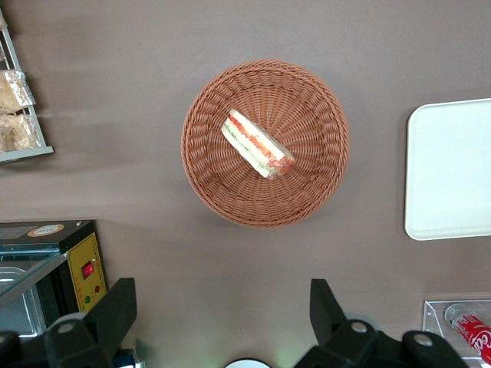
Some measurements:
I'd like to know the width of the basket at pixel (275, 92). 0.289 metres
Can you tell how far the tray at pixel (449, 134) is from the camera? 0.548 metres
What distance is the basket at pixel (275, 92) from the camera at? 0.533 metres
